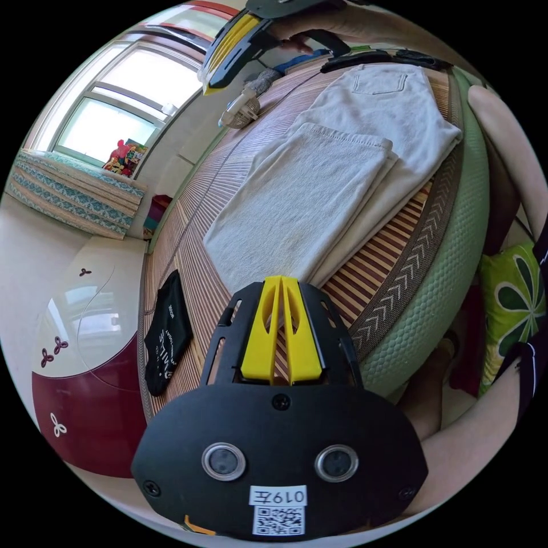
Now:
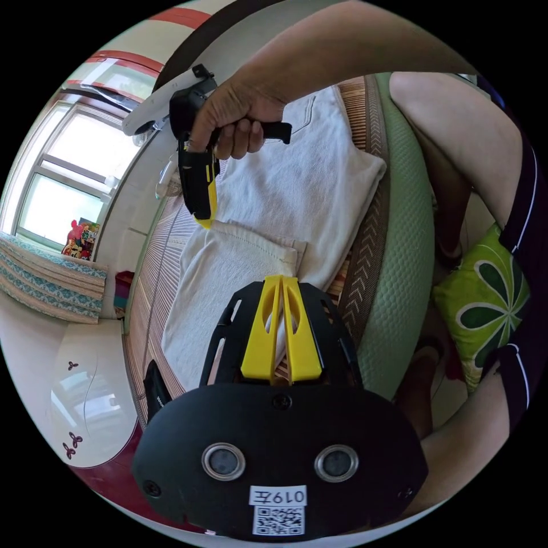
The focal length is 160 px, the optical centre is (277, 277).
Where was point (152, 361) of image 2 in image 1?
[175, 271]
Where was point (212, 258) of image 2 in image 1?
[300, 151]
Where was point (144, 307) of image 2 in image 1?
[180, 223]
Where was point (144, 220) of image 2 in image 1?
[195, 150]
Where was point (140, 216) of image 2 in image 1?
[191, 146]
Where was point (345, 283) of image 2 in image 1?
[428, 196]
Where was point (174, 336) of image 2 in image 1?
[229, 220]
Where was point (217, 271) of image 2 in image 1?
[305, 160]
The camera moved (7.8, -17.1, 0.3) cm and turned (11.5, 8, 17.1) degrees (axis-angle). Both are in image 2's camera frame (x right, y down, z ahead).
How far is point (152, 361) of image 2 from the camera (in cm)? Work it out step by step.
Same point in image 1: (175, 271)
Lens distortion: too large to triangulate
Depth by eye ~ 60.8 cm
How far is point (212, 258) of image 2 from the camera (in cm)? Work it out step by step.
Same point in image 1: (300, 151)
Lens distortion: too large to triangulate
Depth by eye ~ 33.5 cm
